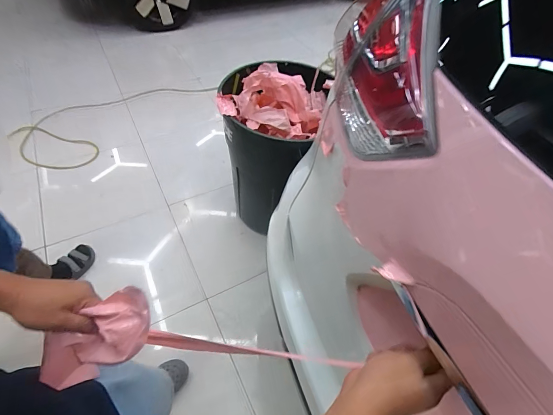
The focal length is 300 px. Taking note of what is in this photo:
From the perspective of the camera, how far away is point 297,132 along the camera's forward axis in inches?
41.75

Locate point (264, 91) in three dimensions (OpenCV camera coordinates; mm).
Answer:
(-46, -429, 1104)

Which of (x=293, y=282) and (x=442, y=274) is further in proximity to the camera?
(x=293, y=282)

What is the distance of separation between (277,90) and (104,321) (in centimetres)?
94.2

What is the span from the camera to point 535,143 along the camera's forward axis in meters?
0.548

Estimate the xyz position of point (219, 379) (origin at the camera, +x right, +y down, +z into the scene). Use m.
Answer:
(-0.224, 0.670, 1.161)

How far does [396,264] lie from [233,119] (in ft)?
2.832

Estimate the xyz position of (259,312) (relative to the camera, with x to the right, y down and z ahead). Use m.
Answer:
(-0.074, 0.452, 1.281)

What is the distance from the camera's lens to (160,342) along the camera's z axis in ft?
1.383

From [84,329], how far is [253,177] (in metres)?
0.980

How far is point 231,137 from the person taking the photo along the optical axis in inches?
45.22

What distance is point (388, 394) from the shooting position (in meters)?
0.295

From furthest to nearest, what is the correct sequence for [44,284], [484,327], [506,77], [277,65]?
[277,65]
[506,77]
[44,284]
[484,327]

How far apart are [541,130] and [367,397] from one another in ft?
1.836

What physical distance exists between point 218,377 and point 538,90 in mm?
1275

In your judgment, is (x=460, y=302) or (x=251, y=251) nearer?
(x=460, y=302)

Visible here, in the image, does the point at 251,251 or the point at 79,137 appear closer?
the point at 251,251

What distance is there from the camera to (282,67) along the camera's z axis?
125.0cm

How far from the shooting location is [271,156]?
3.856 feet

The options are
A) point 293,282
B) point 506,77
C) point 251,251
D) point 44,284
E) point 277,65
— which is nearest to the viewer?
point 44,284

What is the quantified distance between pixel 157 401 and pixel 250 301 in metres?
0.689

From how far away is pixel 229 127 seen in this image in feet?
3.631

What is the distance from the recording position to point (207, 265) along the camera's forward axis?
1676 millimetres
